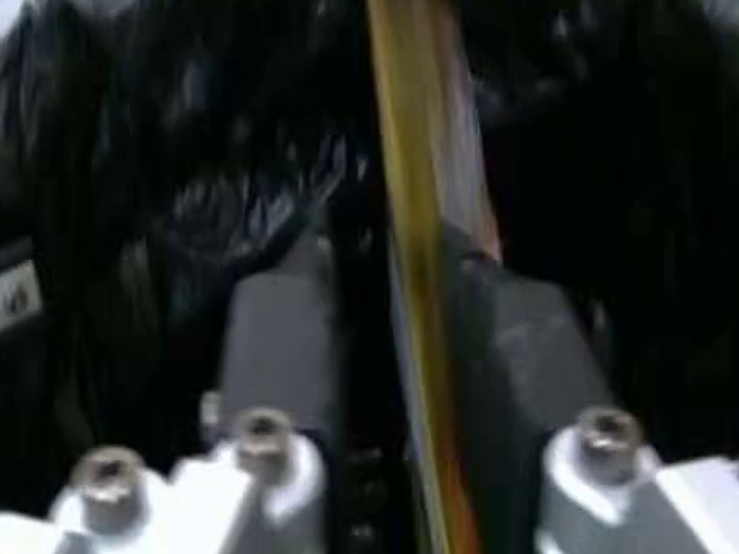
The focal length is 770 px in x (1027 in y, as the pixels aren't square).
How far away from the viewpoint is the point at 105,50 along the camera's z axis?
198mm

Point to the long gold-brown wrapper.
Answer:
(420, 165)

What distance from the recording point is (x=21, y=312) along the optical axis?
0.203m

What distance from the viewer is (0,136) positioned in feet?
0.632

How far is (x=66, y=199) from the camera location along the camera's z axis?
207mm
